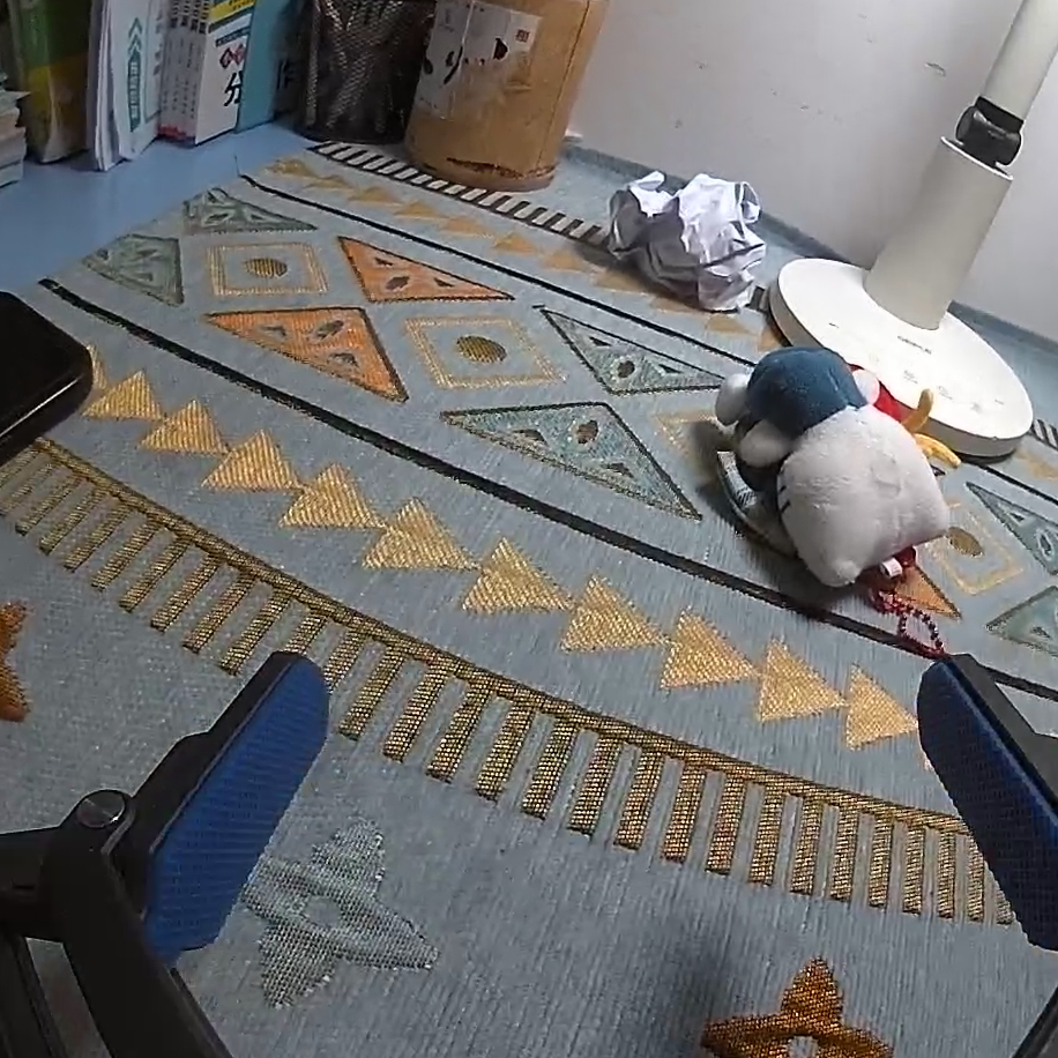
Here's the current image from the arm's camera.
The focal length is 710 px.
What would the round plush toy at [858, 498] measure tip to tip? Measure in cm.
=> 7.4
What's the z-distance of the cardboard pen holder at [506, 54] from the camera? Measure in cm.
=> 32.3
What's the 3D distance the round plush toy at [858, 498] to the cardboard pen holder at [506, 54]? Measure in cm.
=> 28.3
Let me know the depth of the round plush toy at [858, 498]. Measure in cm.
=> 19.6
